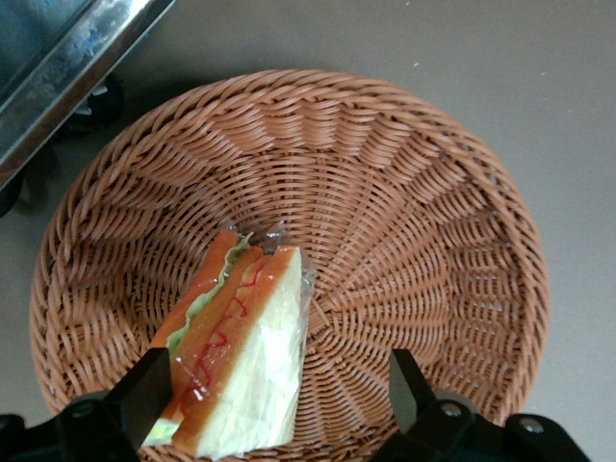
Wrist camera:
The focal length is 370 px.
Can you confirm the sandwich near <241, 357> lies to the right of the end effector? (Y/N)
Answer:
N
